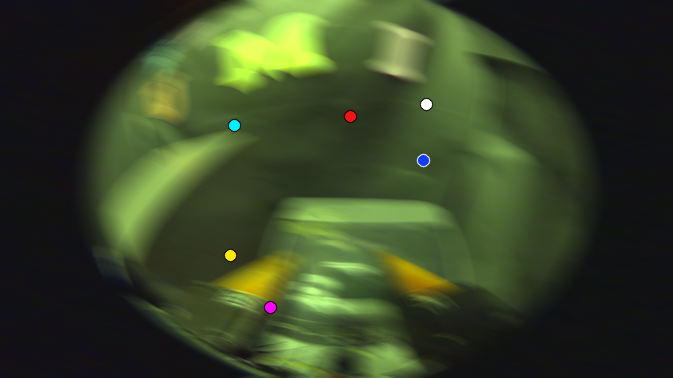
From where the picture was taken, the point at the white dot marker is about 19.5 in away.
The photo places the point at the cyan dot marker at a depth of 21.1 in.
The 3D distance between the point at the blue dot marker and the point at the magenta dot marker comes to 29.0 in.
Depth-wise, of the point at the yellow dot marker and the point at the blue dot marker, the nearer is the point at the yellow dot marker.
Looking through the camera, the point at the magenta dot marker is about 2.5 in away.
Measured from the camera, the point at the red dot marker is 21.9 in away.
